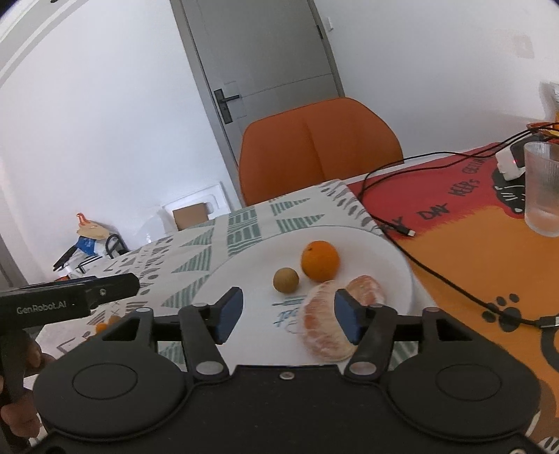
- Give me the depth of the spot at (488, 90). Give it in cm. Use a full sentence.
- The distance from the camera to the spot at (488, 90) comes out to 46.4 centimeters.
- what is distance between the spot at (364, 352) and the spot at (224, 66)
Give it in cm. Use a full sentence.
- The actual distance between the spot at (364, 352) and the spot at (224, 66) is close to 173.4 centimeters.
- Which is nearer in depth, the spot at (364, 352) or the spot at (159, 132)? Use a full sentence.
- Between the spot at (364, 352) and the spot at (159, 132), the one closer to the camera is the spot at (364, 352).
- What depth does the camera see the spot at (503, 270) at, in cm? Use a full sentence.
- From where the picture was taken, the spot at (503, 270) is about 19.8 centimeters away.
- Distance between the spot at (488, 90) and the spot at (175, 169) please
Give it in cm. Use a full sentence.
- The straight-line distance between the spot at (488, 90) and the spot at (175, 169) is 173.6 centimeters.
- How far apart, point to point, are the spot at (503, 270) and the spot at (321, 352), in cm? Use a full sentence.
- A straight line from the spot at (503, 270) to the spot at (321, 352) would be 20.4 centimeters long.
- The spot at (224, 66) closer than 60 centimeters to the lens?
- nope
